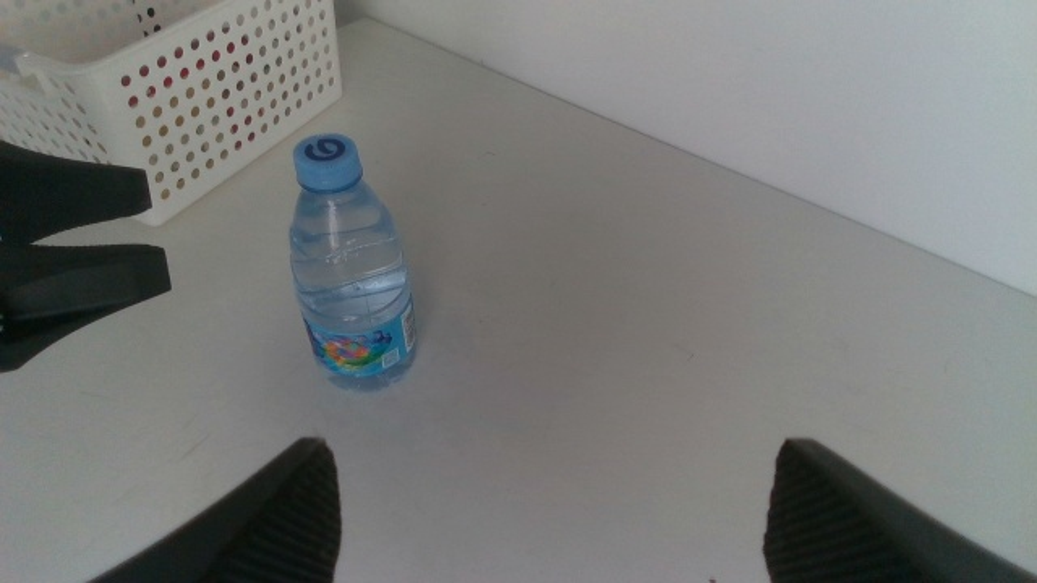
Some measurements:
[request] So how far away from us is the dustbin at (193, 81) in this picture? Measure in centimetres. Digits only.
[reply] 54.4
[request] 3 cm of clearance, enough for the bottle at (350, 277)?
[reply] no
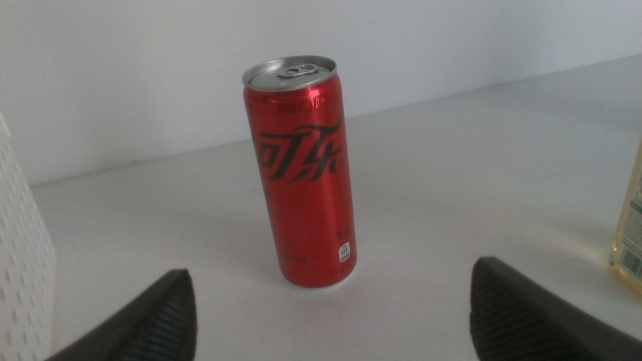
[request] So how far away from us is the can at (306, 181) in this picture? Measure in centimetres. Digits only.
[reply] 25.8
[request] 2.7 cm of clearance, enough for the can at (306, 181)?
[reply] no
